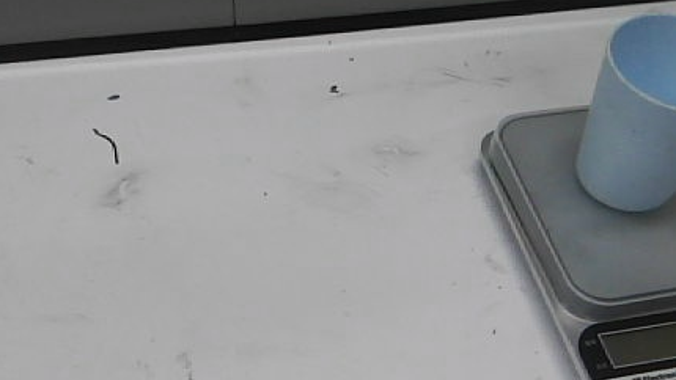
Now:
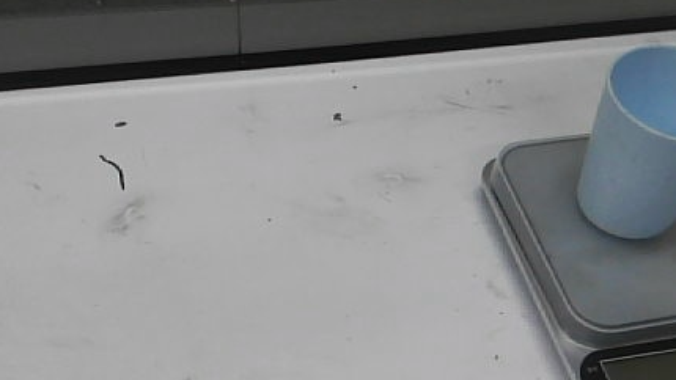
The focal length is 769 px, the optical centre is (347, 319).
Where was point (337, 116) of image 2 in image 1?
[333, 89]
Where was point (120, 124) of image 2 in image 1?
[113, 98]
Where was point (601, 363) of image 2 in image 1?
[599, 336]
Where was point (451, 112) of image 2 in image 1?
[450, 84]
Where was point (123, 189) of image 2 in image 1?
[117, 163]
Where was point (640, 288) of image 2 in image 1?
[639, 261]
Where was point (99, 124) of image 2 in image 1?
[92, 98]
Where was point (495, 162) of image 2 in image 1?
[494, 135]
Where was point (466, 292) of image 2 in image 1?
[463, 266]
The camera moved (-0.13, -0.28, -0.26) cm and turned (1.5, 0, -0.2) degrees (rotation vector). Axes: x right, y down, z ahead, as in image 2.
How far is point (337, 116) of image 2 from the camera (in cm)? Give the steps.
In image 1: (333, 89)
Lens distortion: small
With the camera's turn undone = (333, 89) rotated by (-1.5, 0, 0.2) degrees = (334, 111)
Disparity in y = 111 - 116 = -5 px, too small to triangulate
Estimated depth ~ 53.9 cm
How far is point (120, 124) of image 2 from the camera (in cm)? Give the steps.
In image 1: (113, 98)
Lens distortion: small
With the camera's turn undone = (113, 98) rotated by (-1.5, 0, 0.2) degrees = (115, 119)
Disparity in x = 115 - 120 = -5 px, too small to triangulate
Estimated depth ~ 51.6 cm
